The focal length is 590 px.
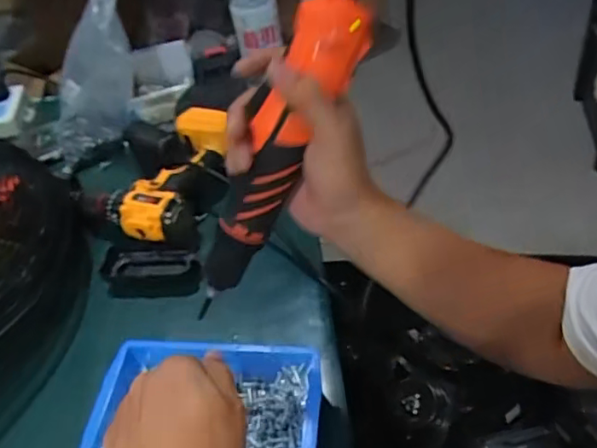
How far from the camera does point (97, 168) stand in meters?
0.86

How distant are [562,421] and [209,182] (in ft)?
2.39

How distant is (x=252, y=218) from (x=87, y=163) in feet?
1.89

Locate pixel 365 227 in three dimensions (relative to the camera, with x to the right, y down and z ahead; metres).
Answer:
(0.046, 0.002, 0.407)

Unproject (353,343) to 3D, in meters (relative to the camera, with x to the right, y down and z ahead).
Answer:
(0.096, 0.210, 1.029)

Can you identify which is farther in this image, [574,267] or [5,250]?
[5,250]

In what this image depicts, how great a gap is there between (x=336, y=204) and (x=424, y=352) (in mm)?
749

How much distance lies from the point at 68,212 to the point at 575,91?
154.4cm

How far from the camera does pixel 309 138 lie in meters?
0.39

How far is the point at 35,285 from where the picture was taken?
710 millimetres

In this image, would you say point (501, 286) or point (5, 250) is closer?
point (501, 286)

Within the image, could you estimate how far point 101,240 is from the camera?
756 mm

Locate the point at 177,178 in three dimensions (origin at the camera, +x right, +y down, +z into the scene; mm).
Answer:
(-153, -57, 737)

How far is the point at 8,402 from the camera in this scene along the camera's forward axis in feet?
2.08

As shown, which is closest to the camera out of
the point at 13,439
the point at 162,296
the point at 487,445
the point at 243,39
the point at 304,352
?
the point at 304,352

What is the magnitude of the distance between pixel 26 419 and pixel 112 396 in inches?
5.98

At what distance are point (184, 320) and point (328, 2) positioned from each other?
16.66 inches

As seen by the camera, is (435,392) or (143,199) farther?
(435,392)

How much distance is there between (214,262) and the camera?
0.45 m

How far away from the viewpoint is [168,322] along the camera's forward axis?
2.217 feet

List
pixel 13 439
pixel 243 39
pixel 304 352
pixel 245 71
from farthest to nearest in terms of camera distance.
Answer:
pixel 243 39, pixel 13 439, pixel 304 352, pixel 245 71

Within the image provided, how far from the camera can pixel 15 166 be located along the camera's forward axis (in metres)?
0.84

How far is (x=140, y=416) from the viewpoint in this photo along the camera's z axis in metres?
0.34
